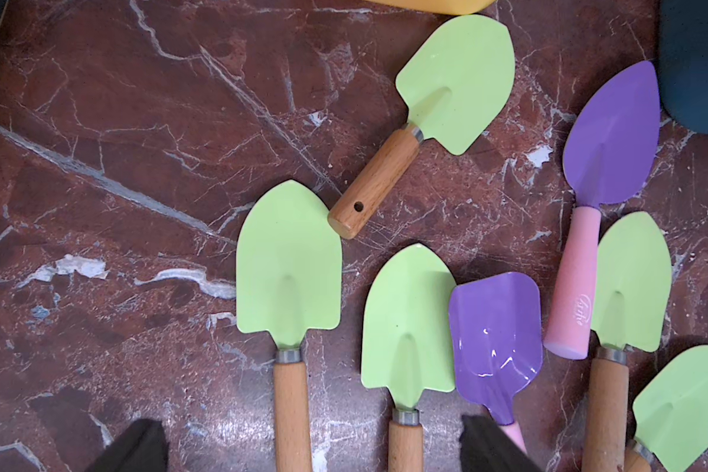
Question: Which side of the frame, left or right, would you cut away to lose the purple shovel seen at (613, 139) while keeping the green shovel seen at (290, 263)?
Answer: Right.

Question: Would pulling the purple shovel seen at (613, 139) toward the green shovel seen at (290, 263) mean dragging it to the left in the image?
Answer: Yes.

